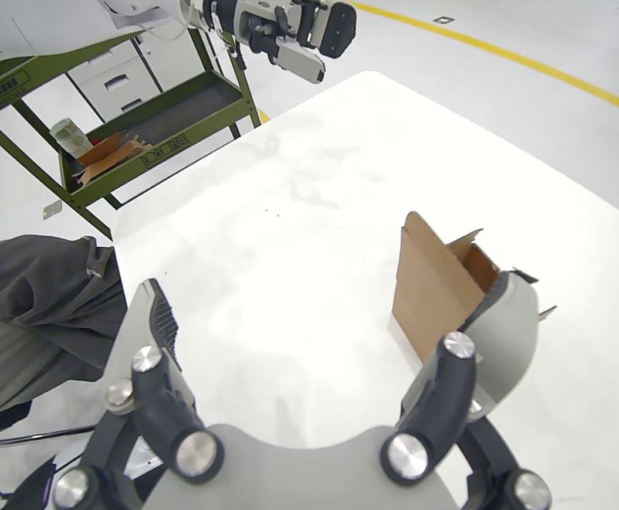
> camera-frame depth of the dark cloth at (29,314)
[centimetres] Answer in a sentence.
The estimated depth of the dark cloth at (29,314) from the camera is 41 cm.
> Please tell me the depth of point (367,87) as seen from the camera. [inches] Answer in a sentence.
The z-distance from the camera to point (367,87) is 21 in.
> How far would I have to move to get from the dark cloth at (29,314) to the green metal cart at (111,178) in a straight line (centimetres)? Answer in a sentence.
In the real scene, the dark cloth at (29,314) and the green metal cart at (111,178) are separated by 52 cm, point to point.
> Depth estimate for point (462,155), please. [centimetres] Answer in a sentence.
Point (462,155) lies at roughly 41 cm from the camera.
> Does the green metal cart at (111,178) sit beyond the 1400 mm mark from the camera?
No.
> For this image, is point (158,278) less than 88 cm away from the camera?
Yes.
